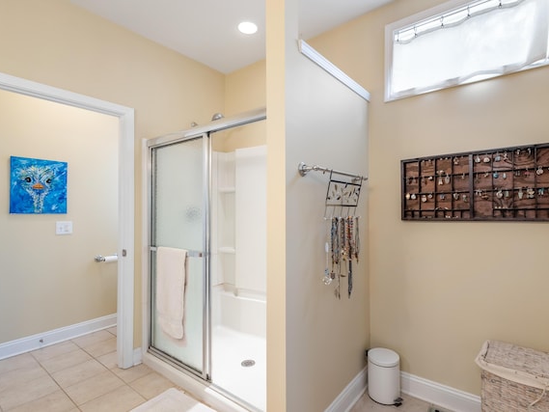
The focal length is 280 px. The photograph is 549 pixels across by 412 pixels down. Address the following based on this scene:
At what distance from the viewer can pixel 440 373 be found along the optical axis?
5.94 ft

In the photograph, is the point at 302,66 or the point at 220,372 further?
the point at 220,372

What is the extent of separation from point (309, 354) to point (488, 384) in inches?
35.7

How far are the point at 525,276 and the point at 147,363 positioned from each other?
8.99 feet

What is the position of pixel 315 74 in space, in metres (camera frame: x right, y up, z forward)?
(0.23, 0.72, 1.55)

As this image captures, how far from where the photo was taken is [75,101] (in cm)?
213

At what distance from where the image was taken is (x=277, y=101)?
1.38 metres

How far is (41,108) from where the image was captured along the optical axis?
9.21 feet

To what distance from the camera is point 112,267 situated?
3298 millimetres

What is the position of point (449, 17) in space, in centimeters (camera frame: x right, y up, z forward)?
(114, 123, 181)

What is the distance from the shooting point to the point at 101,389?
205 centimetres

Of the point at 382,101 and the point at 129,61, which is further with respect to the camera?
the point at 129,61

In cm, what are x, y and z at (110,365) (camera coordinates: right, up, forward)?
(-133, -130, 238)

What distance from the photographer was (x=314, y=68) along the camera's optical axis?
1.54m

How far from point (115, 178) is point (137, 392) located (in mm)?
2238

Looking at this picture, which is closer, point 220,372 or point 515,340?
point 515,340

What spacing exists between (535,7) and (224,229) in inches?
107

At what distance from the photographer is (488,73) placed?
1638mm

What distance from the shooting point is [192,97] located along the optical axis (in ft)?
9.56

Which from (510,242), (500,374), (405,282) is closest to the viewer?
(500,374)

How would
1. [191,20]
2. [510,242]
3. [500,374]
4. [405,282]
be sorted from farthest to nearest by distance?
[191,20], [405,282], [510,242], [500,374]

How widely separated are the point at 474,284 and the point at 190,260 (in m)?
1.91

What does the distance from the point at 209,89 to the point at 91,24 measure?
1.12 metres
